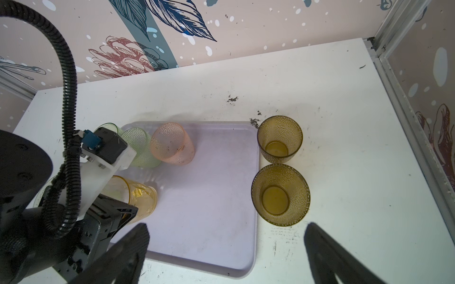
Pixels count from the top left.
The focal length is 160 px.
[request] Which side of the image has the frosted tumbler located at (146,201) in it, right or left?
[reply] Left.
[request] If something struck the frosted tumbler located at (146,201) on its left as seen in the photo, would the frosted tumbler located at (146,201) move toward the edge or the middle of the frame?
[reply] The middle.
